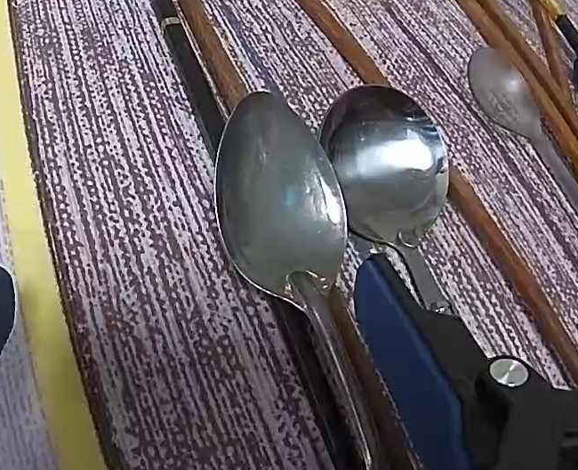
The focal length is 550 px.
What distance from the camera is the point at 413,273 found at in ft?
0.519

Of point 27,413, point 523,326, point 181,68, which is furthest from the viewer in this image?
point 181,68

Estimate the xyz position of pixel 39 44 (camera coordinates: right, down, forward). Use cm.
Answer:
(-8.9, -6.6, 17.1)

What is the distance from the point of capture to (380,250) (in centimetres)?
16.1

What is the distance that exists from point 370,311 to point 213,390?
1.74 inches

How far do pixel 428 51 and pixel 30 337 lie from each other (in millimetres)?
185

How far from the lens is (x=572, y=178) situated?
0.629ft

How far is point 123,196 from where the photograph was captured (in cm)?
15.0

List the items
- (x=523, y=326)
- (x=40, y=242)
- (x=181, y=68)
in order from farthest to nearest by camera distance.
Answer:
1. (x=181, y=68)
2. (x=523, y=326)
3. (x=40, y=242)

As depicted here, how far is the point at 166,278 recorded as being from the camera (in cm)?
14.1

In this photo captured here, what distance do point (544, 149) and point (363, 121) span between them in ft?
0.304

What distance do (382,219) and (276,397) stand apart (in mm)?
59

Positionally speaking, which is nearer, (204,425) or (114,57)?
(204,425)

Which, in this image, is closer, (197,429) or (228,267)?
(197,429)

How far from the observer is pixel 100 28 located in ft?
0.601

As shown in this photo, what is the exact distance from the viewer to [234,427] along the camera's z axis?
0.126 meters

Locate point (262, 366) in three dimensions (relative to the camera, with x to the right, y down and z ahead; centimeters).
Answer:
(-0.6, 3.3, 13.6)

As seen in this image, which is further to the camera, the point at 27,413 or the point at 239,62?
the point at 239,62

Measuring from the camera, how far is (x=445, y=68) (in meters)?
0.214

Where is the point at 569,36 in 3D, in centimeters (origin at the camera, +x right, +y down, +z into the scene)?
(14.8, -9.0, 24.0)

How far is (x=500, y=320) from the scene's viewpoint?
0.157 m

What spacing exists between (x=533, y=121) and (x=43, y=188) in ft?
0.585

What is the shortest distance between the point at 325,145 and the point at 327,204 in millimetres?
26
